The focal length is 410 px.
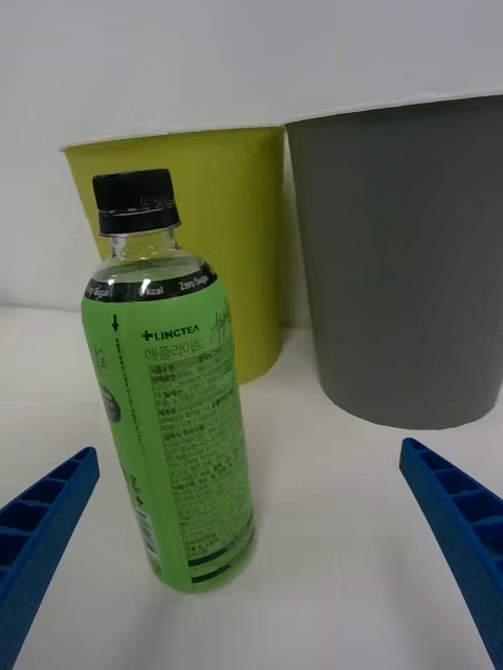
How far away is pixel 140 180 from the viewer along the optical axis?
0.480 ft

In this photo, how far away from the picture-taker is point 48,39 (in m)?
0.47

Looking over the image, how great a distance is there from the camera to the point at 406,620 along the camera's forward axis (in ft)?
0.64

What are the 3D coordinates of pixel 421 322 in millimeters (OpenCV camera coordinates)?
(119, -10, 279)

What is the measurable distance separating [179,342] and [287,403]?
0.760 feet

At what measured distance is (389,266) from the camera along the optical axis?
0.876 ft

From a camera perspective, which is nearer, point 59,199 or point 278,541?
point 278,541

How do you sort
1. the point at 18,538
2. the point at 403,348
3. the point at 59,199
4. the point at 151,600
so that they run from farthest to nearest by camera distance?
1. the point at 59,199
2. the point at 403,348
3. the point at 151,600
4. the point at 18,538

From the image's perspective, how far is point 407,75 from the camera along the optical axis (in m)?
0.36

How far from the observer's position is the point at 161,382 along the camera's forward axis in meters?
0.16

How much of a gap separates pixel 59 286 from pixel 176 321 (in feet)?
1.87

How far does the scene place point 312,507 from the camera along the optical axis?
264 mm

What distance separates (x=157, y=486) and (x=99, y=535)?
10.8 centimetres

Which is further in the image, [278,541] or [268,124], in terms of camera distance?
[268,124]

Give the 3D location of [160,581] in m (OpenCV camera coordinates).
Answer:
(-0.048, 0.135, 0.225)

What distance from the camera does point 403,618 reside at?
0.645ft

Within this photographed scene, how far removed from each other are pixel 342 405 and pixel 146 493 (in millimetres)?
212
